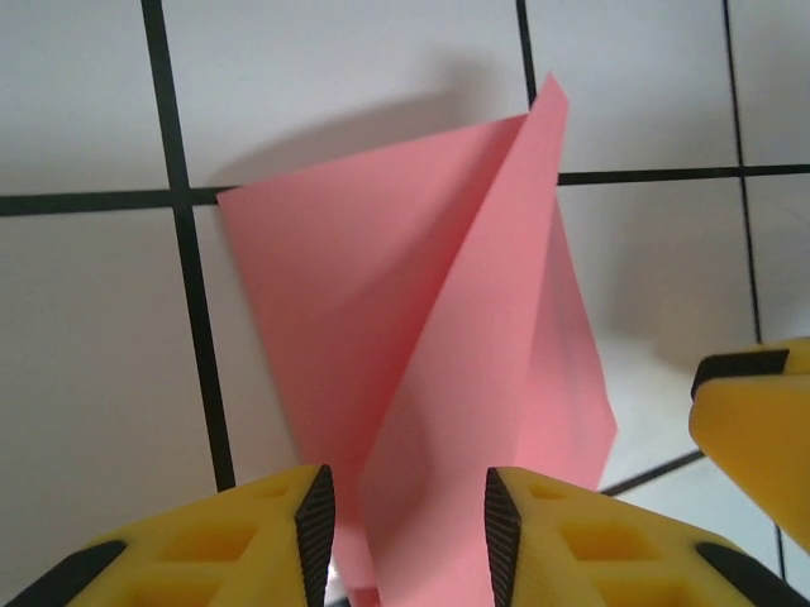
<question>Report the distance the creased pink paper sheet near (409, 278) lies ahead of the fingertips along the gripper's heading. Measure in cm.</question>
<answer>around 4.9 cm</answer>
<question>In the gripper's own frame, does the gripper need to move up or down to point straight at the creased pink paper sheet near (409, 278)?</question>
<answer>up</answer>
